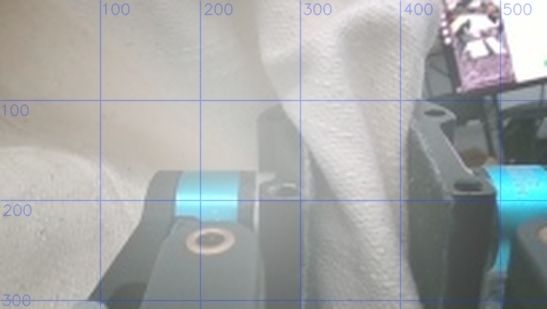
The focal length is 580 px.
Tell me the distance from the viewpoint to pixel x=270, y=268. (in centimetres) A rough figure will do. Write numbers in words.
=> Eight centimetres.
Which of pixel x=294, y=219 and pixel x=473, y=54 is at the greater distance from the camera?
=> Pixel x=473, y=54.
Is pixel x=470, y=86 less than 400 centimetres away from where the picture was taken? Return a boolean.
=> True
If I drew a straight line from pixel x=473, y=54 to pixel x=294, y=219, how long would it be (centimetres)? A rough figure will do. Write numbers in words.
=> One hundred sixty-two centimetres.
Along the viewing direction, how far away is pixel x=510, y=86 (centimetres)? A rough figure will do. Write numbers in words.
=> One hundred fifty-six centimetres.
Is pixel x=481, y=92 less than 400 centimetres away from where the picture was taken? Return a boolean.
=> True
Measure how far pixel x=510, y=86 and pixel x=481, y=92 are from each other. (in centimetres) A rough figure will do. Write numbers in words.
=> Eight centimetres.
